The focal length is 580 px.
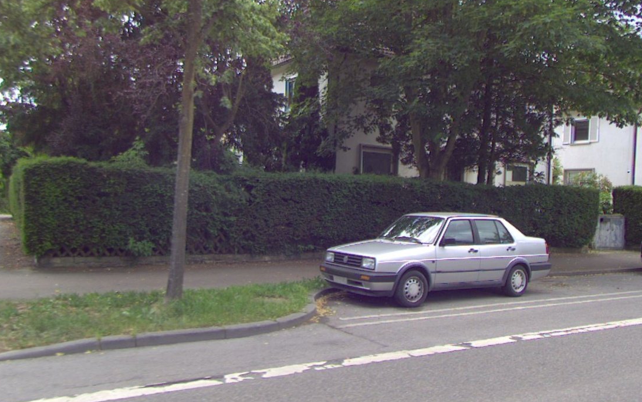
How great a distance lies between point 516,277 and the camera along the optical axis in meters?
10.5

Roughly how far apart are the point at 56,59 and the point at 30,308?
19.2ft

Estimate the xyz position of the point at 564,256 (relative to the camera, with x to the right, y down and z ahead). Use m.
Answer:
(6.48, 1.43, 15.79)

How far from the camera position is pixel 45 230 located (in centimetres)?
1015

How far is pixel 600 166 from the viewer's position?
32.6 m

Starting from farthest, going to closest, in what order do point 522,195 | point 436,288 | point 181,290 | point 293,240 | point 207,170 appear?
point 522,195
point 293,240
point 207,170
point 436,288
point 181,290

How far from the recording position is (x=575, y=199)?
58.0ft

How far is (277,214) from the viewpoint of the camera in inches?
494

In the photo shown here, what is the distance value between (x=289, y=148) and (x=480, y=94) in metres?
6.58

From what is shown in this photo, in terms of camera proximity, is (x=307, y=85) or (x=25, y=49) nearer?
(x=25, y=49)

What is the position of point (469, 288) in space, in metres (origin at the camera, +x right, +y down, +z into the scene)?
(2.66, 1.52, 10.57)

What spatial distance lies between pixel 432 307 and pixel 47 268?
656 cm

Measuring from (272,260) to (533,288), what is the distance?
5225mm

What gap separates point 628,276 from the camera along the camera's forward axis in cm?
1307

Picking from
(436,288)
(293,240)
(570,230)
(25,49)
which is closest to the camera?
(25,49)

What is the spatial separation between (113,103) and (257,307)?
9.28 meters

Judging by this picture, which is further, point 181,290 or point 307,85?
point 307,85

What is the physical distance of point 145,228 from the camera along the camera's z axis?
11.2 metres

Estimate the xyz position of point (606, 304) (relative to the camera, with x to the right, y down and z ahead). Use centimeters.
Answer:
(451, 157, 937)

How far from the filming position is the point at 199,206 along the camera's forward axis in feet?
39.5

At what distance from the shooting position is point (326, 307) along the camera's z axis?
830cm

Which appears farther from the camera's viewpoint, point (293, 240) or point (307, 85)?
point (307, 85)

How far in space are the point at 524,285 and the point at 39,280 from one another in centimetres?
864
